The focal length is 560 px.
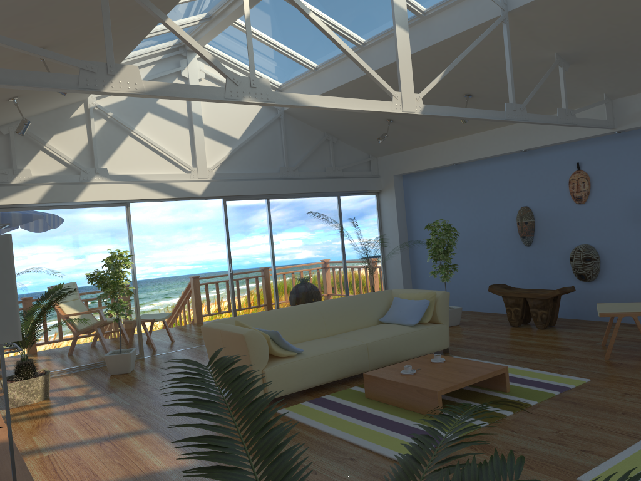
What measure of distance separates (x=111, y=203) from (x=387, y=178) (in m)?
4.44

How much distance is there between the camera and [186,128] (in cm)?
750

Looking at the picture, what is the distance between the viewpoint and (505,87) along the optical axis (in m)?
6.40

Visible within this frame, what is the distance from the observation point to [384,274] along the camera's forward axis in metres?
9.47

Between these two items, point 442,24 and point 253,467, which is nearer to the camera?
point 253,467

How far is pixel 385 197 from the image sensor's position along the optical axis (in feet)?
30.6

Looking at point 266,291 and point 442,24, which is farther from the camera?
point 266,291

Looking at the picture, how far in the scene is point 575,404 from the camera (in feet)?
12.9

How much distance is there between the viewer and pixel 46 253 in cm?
647

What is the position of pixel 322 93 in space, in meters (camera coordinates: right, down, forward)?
(0.02, -2.00, 7.54)

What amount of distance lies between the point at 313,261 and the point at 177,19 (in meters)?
3.98

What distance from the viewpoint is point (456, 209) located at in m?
8.37

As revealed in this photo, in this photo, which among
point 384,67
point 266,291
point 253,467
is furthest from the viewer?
point 266,291

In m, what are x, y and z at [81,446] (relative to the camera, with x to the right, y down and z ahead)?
(-1.72, 1.48, 4.00)

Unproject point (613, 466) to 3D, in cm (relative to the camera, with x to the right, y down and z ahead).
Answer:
(154, 119, 292)

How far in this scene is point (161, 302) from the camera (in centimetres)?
1375

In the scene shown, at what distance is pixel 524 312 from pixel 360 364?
9.16 ft

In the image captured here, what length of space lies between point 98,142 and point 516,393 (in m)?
5.49

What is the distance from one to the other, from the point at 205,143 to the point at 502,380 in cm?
511

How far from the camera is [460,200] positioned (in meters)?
8.30

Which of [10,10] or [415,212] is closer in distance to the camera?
[10,10]

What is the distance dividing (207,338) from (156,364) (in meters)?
1.91

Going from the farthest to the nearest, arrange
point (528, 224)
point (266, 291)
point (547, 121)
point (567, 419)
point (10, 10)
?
1. point (266, 291)
2. point (528, 224)
3. point (547, 121)
4. point (567, 419)
5. point (10, 10)
